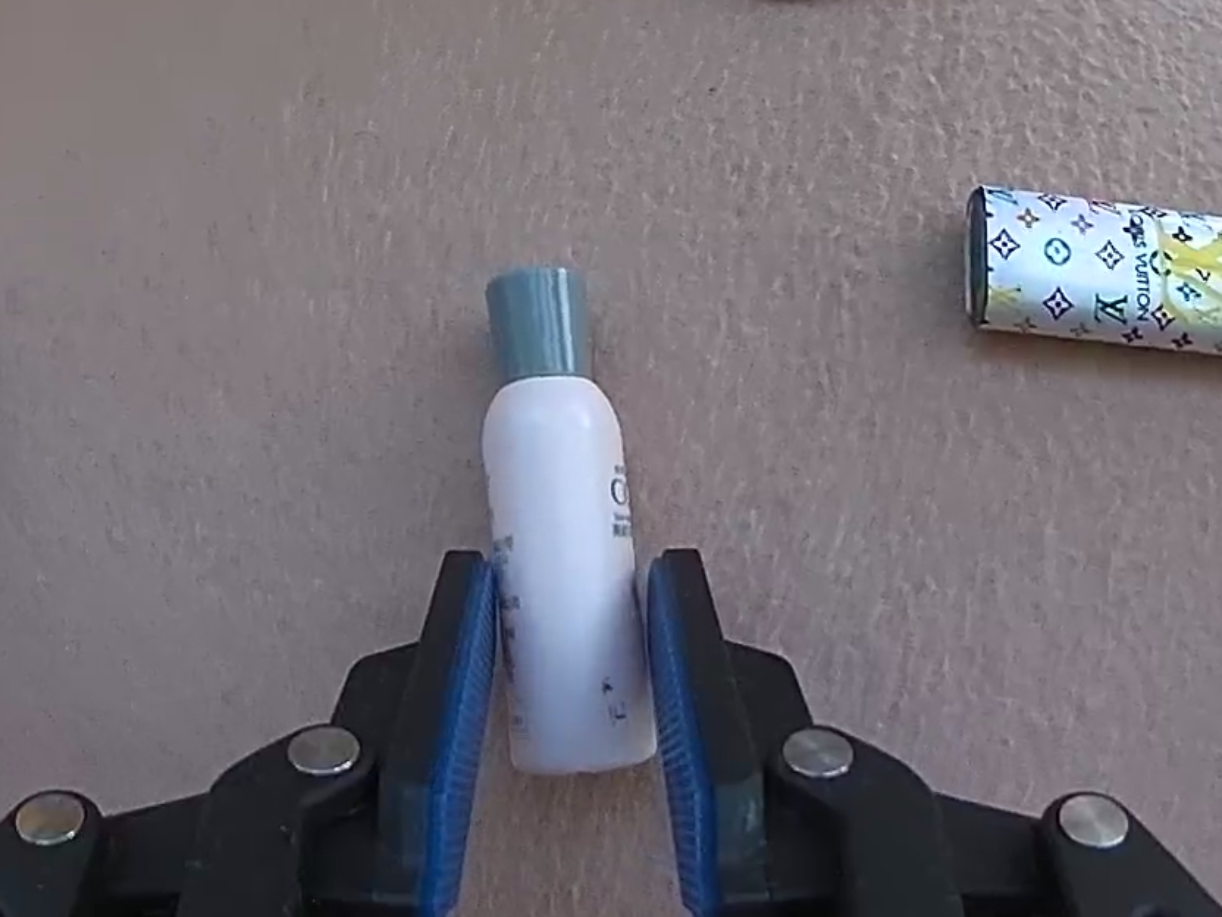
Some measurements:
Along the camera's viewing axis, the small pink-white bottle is 11.9 cm out.
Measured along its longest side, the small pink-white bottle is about 7.3 cm.
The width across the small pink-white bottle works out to 2.0 cm.
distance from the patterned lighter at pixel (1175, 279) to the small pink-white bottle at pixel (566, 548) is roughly 10.0 cm
